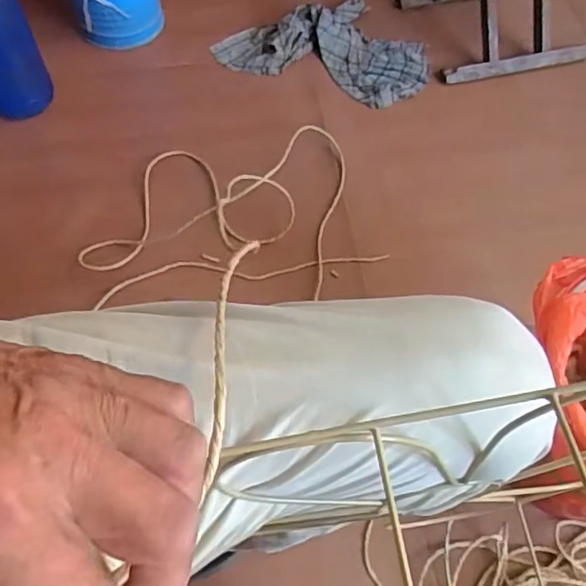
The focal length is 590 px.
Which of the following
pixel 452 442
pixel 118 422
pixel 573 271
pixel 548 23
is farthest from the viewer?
pixel 548 23

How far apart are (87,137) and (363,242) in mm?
499

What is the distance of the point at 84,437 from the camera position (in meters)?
0.20

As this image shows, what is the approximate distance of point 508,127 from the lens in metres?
1.07

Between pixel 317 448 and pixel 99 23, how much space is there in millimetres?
972

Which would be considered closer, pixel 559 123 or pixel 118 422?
pixel 118 422

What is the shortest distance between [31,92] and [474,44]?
2.741 ft

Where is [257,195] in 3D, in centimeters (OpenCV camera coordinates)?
(-5.0, -14.0, 84.1)

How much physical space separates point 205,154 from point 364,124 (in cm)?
27.6

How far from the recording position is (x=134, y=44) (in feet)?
3.54

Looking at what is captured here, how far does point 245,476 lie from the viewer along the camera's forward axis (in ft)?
1.07

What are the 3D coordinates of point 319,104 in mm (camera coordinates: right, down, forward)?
(46, -332, 1015)

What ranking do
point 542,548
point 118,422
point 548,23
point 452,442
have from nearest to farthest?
point 118,422 < point 452,442 < point 542,548 < point 548,23

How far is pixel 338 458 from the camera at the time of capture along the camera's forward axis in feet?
1.05

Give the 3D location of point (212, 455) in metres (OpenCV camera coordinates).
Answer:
(-0.034, 0.070, 0.270)

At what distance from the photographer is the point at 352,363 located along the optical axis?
322 mm

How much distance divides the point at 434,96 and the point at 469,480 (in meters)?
0.87

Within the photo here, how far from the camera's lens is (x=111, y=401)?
218mm

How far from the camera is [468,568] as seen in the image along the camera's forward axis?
2.395 ft

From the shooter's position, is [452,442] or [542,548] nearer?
[452,442]

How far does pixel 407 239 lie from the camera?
3.103 ft

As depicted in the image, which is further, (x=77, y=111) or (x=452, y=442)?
(x=77, y=111)

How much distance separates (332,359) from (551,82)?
100.2cm
